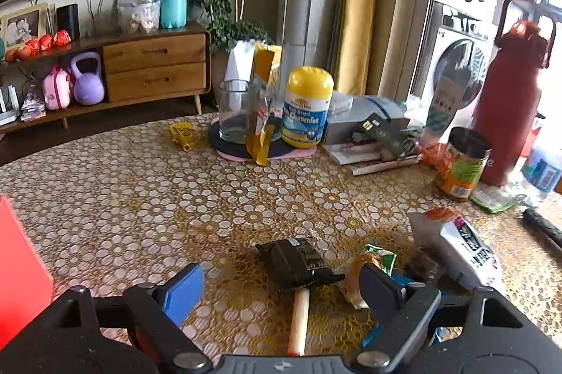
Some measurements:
> Check the length of the yellow-lidded bottle.
A: 6.0 centimetres
B: 11.2 centimetres
B: 11.2 centimetres
> Based on this photo, what's the distance between the red flask seen at x=506, y=108 and the yellow-lidded bottle seen at x=309, y=84?
A: 58.8 centimetres
B: 29.2 centimetres
B: 29.2 centimetres
> Is the yellow-lidded bottle more than 14 centimetres in width?
A: No
B: Yes
A: No
> From where this photo was taken, how far away is the red flask?
A: 20.1 centimetres
B: 35.8 centimetres
B: 35.8 centimetres
